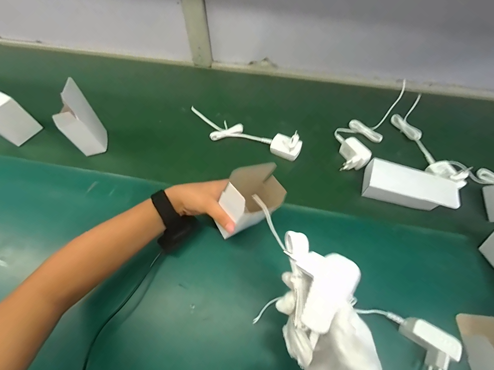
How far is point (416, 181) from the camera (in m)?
0.425
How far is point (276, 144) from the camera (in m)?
0.504
